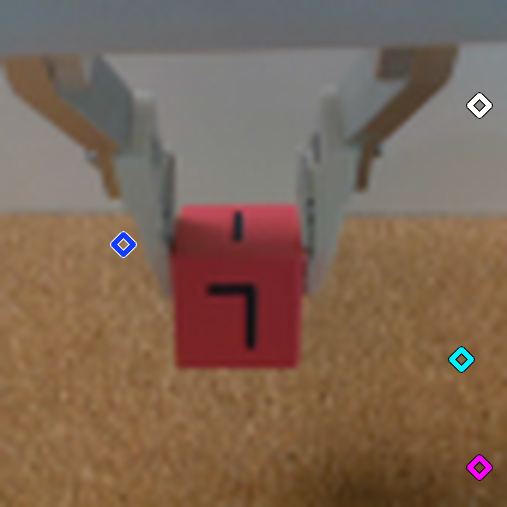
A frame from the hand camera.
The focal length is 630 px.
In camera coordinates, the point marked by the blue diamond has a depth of 38 cm.
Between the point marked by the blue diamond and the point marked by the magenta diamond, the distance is 23 cm.
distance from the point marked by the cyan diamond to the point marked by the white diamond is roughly 16 cm
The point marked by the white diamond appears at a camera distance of 38 cm.
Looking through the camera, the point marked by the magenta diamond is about 28 cm away.
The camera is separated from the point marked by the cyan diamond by 32 cm.
